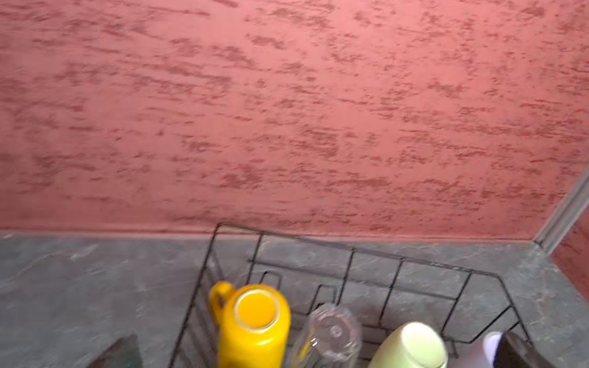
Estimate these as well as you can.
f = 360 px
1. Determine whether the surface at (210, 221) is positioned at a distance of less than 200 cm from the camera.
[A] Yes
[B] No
[A]
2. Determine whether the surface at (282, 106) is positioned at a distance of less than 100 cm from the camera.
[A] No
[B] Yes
[B]
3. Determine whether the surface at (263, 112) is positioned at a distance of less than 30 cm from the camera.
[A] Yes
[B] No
[B]
